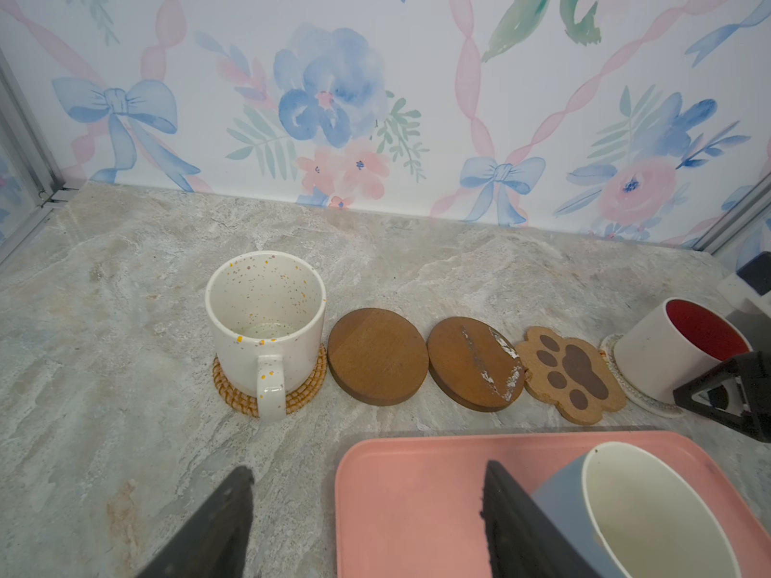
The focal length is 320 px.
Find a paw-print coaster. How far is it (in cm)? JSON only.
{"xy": [573, 382], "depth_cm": 36.4}
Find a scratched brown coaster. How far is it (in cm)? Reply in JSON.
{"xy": [477, 370], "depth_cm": 34.6}
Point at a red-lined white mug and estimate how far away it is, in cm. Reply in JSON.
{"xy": [679, 340], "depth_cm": 32.4}
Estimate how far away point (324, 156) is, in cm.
49.2
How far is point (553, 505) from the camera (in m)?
0.207
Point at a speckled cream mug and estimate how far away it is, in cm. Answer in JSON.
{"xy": [265, 292], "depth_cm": 29.9}
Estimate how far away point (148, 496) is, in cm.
23.6
